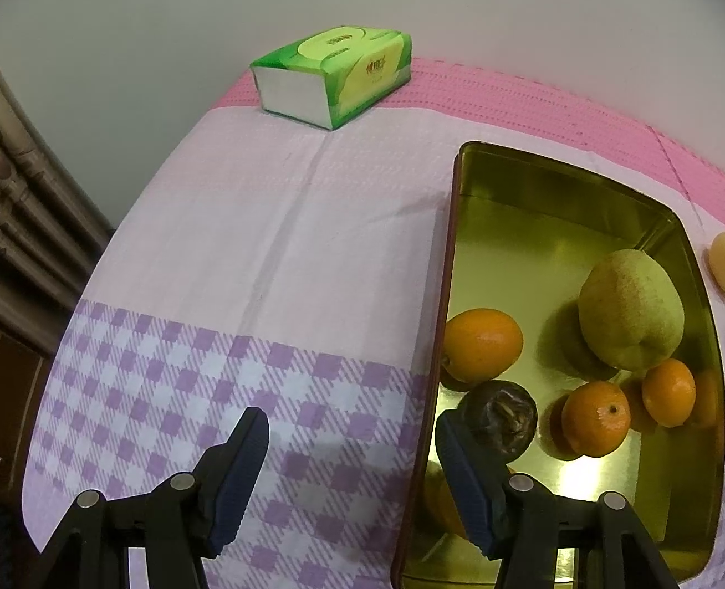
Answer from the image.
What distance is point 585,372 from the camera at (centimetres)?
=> 16.2 centimetres from the camera.
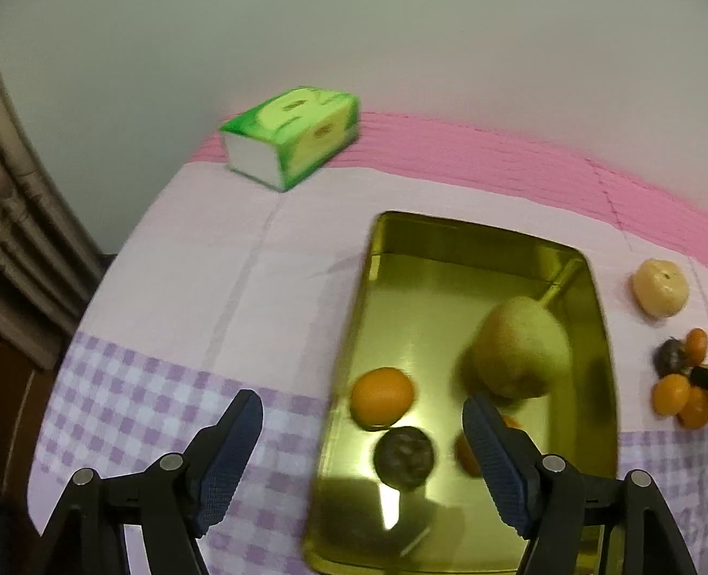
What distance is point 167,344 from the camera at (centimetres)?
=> 22.9 centimetres from the camera.
